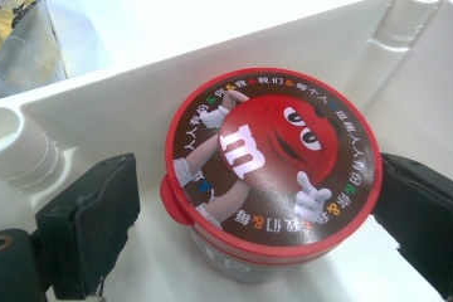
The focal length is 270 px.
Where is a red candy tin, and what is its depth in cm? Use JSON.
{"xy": [273, 179], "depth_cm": 7.4}
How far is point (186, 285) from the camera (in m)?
0.126
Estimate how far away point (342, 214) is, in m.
0.071
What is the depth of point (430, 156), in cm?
14.8
